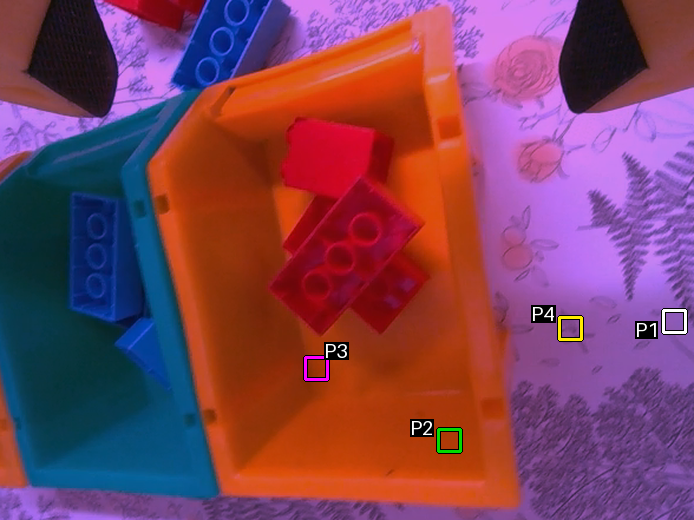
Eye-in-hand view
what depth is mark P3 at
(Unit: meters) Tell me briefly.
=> 0.253 m or so.
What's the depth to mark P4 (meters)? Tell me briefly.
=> Around 0.207 m.
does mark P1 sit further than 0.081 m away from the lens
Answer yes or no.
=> yes
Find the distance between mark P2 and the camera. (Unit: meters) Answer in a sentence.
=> I'd estimate 0.178 m.
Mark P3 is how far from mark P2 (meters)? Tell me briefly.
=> Best guess: 0.094 m.
